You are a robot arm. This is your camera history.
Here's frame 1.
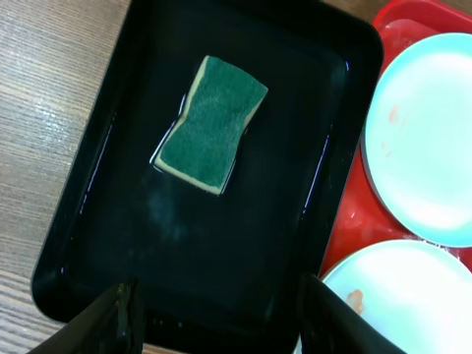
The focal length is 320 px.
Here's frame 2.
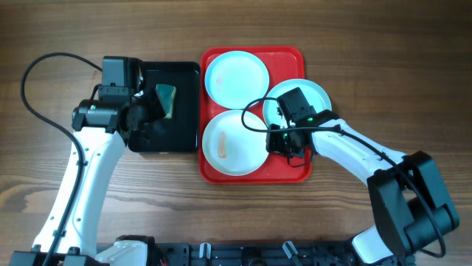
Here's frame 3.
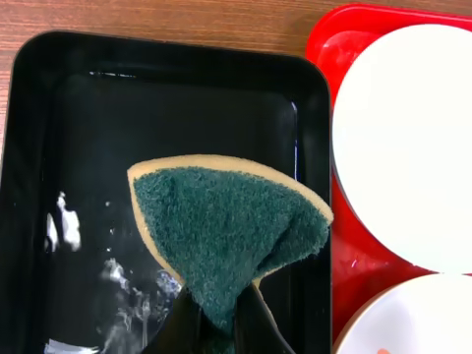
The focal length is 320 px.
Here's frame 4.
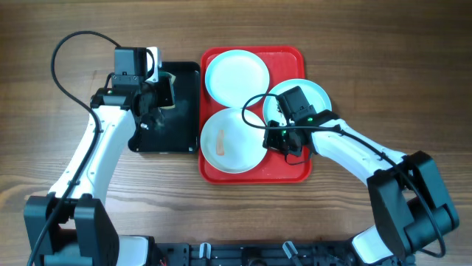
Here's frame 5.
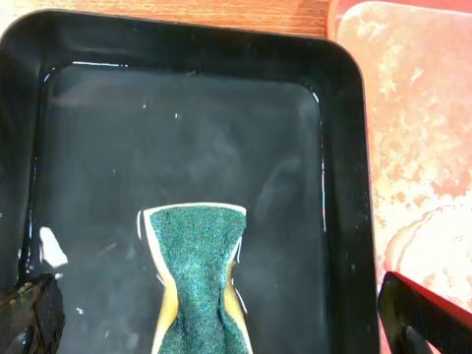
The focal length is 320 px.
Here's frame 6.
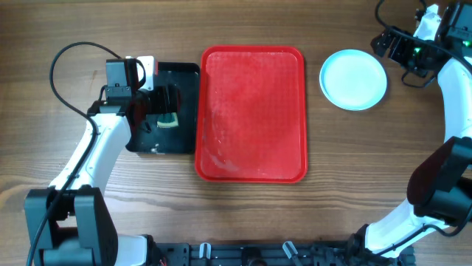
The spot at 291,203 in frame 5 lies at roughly 201 millimetres from the camera.
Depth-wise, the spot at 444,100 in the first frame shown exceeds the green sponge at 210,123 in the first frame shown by 73 millimetres.
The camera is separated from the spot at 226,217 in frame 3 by 84 millimetres.
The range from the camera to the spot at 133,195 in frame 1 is 243 millimetres.
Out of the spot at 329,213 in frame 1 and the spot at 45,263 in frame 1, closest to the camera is the spot at 45,263 in frame 1.
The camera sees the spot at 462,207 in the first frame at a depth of 303 millimetres.
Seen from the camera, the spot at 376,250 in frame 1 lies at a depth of 274 millimetres.
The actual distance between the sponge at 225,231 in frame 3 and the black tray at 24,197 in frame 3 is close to 157 millimetres.
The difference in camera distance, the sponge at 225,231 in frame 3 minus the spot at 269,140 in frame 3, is -150 millimetres.
